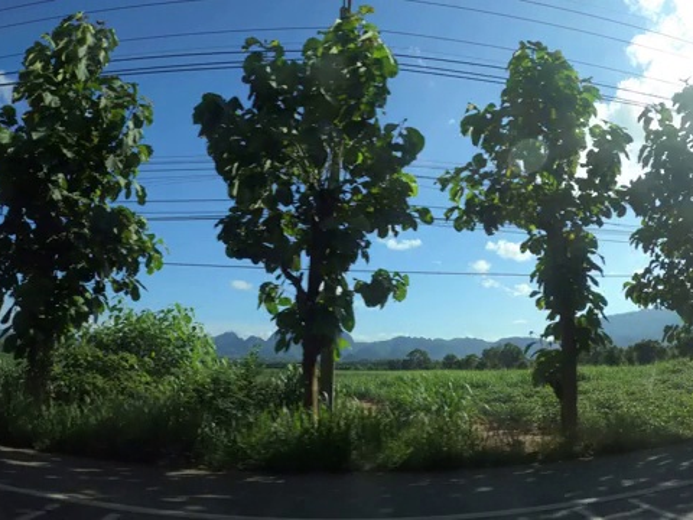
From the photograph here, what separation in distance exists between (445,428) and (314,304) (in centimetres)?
254

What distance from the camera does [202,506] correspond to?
20.6 ft

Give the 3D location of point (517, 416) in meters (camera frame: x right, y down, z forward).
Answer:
(3.46, 3.16, 12.83)

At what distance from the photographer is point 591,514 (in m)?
5.85

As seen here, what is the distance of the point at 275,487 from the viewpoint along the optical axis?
7122 millimetres

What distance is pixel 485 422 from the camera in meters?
11.0

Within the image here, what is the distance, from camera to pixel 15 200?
32.3ft

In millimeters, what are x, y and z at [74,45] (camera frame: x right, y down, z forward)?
(-4167, -3289, 10041)

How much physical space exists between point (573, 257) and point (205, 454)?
615 centimetres

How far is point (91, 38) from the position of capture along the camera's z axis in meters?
10.2

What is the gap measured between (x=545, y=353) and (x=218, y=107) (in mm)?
6368

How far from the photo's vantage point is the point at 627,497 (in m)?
6.39

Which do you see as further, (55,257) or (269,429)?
(55,257)

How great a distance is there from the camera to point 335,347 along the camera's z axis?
976cm

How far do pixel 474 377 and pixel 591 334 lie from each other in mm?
19804

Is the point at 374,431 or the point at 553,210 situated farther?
the point at 553,210

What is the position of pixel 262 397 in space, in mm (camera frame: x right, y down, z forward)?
(-1339, 2196, 10294)

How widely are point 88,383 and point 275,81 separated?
638 centimetres

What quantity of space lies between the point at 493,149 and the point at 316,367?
4494mm

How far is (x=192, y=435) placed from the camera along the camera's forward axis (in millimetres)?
8761

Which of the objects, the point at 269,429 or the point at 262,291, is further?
the point at 262,291
